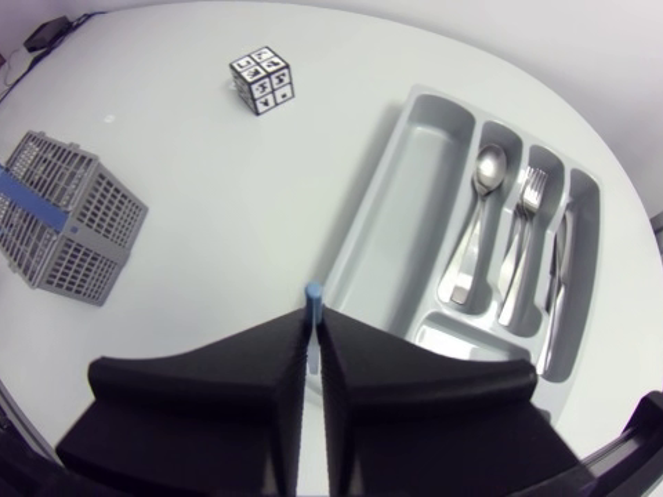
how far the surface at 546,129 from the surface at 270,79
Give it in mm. approximately 416 mm
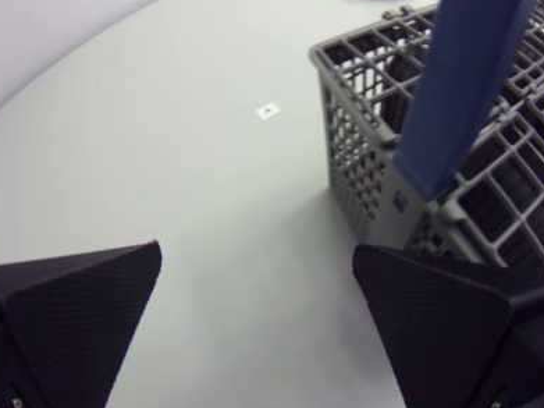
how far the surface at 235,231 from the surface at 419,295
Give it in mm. approximately 166 mm
